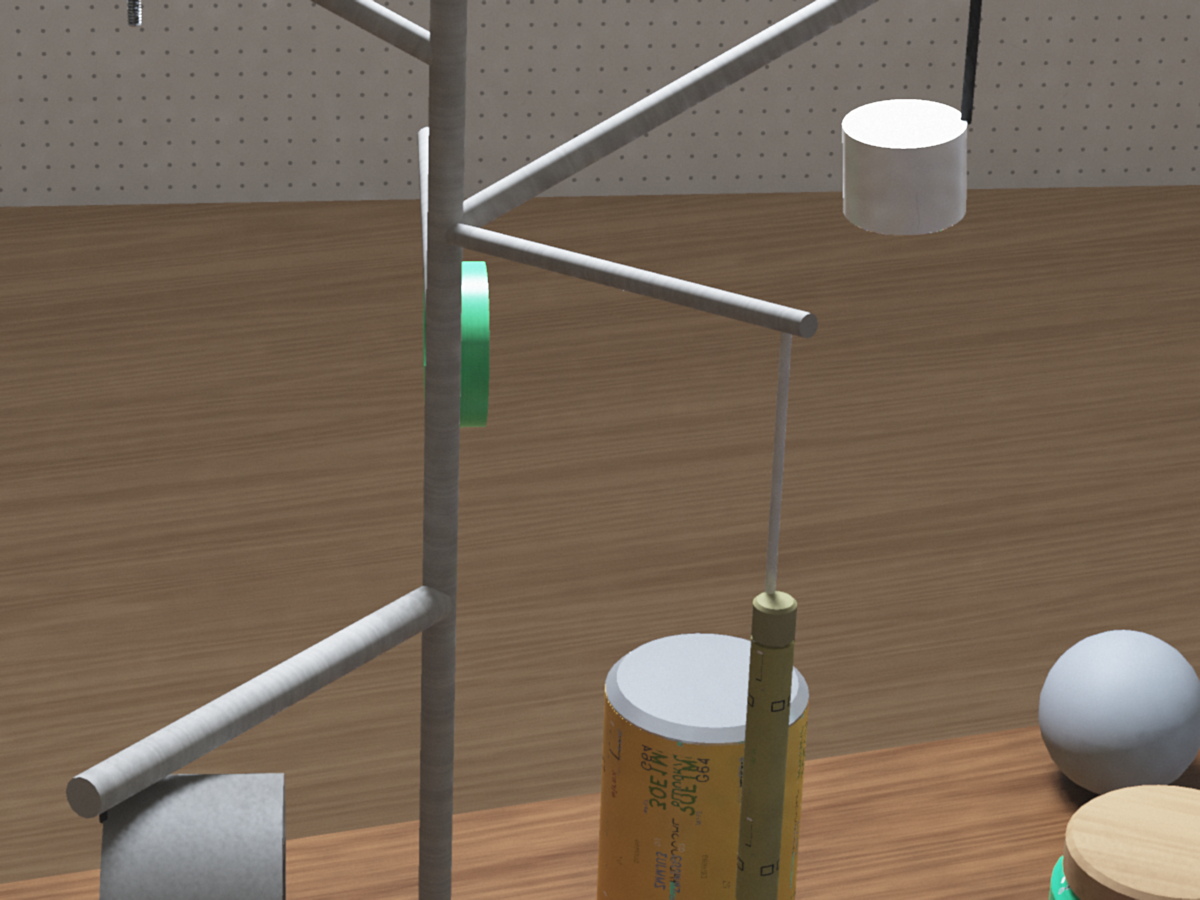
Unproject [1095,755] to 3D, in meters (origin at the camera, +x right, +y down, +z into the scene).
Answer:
(0.195, 0.120, 1.420)

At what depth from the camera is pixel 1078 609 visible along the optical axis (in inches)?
120.66

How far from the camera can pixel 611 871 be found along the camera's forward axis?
4.354 ft

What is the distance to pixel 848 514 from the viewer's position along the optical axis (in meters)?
3.202

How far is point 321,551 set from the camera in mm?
3110

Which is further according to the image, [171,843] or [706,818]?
[706,818]

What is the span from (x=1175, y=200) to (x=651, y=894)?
2.647 m

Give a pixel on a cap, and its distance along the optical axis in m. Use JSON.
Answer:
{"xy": [904, 167], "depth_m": 1.085}

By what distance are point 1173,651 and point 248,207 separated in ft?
7.938

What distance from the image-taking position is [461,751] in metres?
2.831

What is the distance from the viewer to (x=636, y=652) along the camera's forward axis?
1326mm

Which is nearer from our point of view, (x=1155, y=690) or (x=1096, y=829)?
(x=1096, y=829)

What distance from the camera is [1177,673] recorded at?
1.425 m

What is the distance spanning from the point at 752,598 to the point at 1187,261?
0.869m

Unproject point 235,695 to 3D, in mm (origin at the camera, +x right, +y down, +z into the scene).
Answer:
(-102, 69, 1015)

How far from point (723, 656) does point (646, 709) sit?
48 mm

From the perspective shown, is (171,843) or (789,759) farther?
(789,759)

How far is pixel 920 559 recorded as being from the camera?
313.3 cm
